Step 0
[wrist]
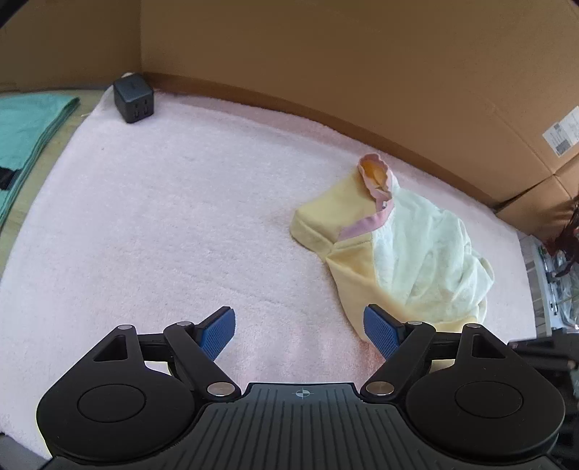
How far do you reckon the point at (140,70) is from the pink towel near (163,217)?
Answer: About 8.3 inches
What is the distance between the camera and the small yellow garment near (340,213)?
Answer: About 10.7 inches
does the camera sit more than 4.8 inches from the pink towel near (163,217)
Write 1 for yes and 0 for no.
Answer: 1
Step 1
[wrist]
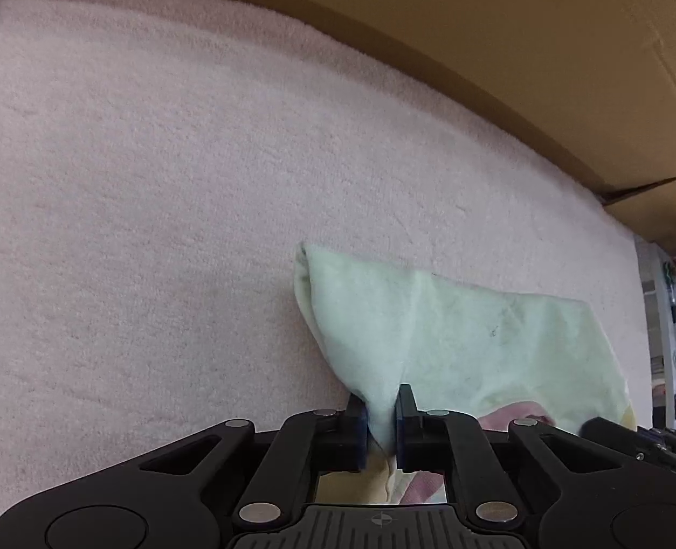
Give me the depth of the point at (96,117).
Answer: About 6.1 inches
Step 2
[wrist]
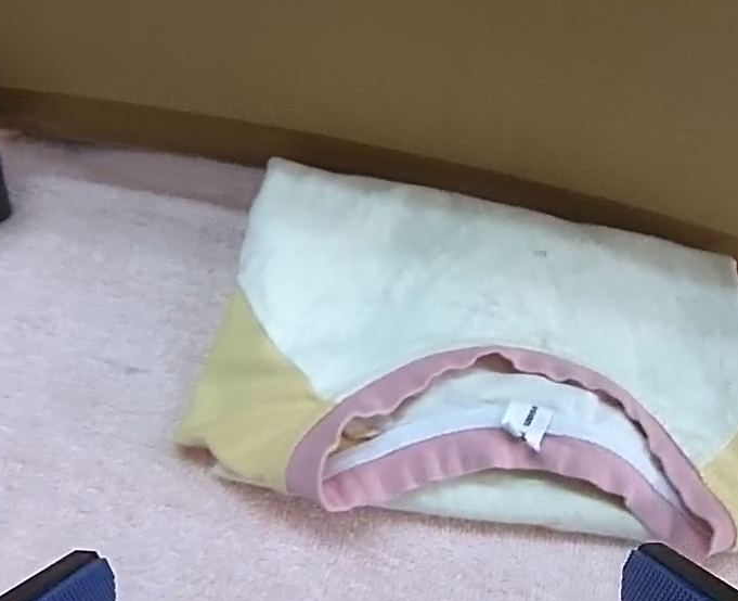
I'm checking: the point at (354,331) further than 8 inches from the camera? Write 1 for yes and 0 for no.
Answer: 1
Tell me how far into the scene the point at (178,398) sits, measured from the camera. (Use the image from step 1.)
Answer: About 5.9 inches
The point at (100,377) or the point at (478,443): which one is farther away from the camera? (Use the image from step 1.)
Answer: The point at (100,377)
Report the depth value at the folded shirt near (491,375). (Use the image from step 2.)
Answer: About 10.9 inches
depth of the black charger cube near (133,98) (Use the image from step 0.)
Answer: About 9.1 inches
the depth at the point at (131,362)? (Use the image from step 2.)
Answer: About 10.6 inches
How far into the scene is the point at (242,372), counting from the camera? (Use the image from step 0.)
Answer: About 7.9 inches
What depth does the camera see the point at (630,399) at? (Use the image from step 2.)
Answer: About 10.9 inches
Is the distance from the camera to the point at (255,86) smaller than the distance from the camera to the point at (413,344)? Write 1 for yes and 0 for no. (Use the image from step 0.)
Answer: 0
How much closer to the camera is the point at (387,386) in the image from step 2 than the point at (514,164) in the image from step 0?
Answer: 1.7 inches
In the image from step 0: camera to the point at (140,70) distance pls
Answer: About 9.8 inches
